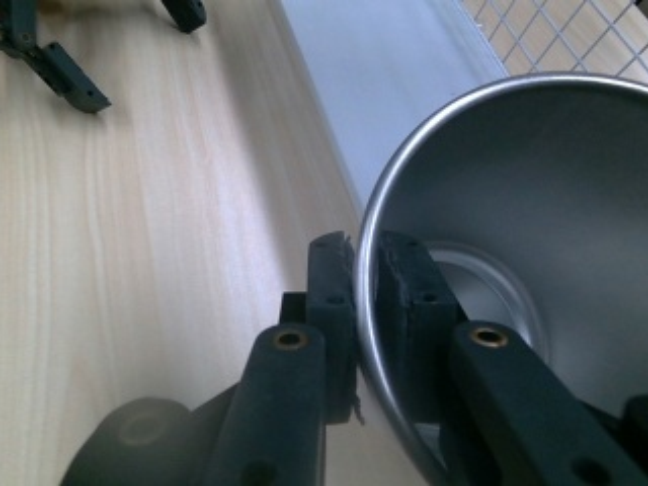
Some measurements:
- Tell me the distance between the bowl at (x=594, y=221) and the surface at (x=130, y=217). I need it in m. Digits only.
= 0.208
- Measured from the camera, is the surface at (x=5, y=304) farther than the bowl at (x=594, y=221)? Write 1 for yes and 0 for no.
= 1
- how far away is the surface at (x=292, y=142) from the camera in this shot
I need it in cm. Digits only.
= 27.3
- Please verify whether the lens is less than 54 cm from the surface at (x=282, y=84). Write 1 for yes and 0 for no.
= 1
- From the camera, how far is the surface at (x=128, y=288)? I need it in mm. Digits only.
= 211
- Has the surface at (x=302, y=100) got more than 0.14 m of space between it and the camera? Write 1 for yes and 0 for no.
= 1
